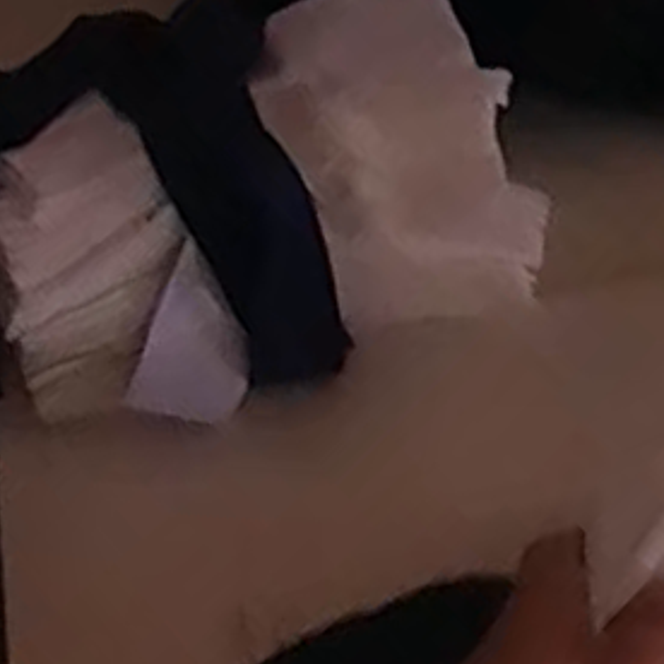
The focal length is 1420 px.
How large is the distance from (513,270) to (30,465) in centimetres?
17.6

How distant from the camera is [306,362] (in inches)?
19.15

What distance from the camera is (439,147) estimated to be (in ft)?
1.525

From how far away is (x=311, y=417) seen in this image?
1.590ft

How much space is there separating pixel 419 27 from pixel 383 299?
0.329ft

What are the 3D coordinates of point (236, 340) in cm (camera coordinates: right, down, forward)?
(-3.1, 0.3, 46.8)

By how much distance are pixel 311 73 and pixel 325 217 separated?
53 millimetres

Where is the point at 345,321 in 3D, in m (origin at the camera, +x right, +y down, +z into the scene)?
(0.004, -0.004, 0.483)

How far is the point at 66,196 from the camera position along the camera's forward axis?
44.6cm

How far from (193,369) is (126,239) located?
0.048 metres

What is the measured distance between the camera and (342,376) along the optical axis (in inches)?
19.23

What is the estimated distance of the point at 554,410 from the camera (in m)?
0.486

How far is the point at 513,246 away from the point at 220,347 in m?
0.107

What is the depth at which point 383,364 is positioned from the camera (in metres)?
0.489

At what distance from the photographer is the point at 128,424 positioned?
46.7 cm

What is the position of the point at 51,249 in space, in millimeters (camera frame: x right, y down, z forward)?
(-88, -26, 445)

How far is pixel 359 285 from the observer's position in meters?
0.479

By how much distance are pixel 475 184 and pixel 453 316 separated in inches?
1.90
